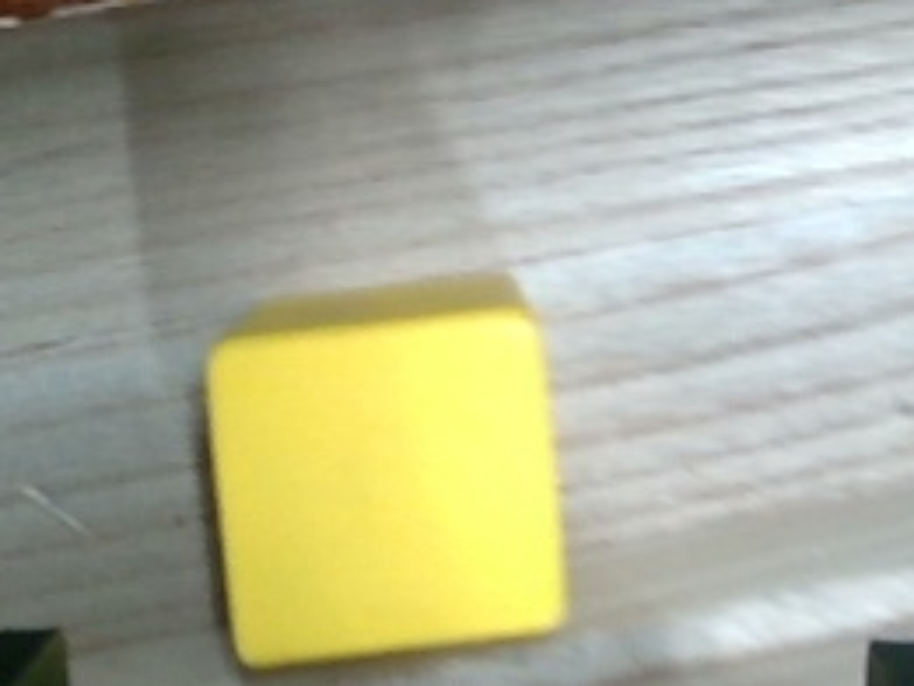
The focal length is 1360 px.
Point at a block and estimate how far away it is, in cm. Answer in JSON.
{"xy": [383, 474], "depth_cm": 19.8}
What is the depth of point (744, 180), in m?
0.253
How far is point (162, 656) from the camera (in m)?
0.236
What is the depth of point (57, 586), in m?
0.243
